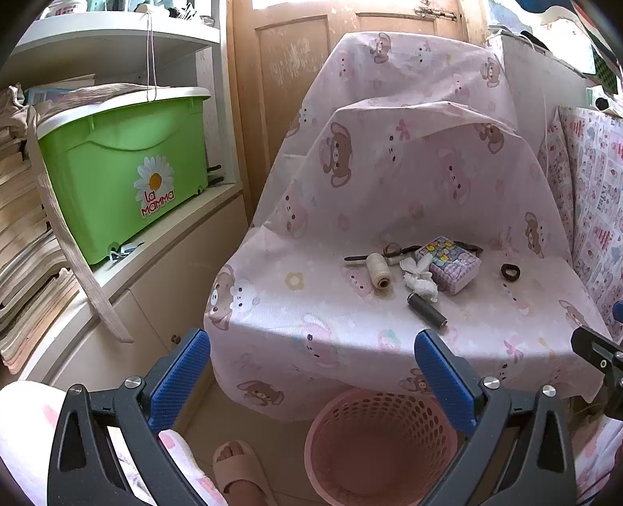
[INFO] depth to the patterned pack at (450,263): 253 millimeters
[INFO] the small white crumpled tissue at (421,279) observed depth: 255 millimeters
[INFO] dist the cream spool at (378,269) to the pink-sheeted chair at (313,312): 88 millimeters
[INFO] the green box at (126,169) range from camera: 321 millimeters
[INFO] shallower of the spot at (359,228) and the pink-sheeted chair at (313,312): The pink-sheeted chair at (313,312)
